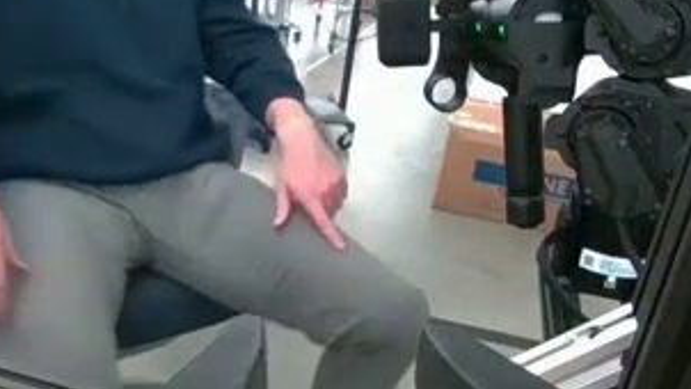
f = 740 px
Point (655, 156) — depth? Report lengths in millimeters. 481
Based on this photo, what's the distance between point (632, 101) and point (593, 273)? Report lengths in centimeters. 12.0
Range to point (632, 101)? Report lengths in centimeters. 48.5
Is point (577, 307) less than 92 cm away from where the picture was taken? yes
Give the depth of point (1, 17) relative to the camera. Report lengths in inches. 30.6
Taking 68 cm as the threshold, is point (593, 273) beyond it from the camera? no
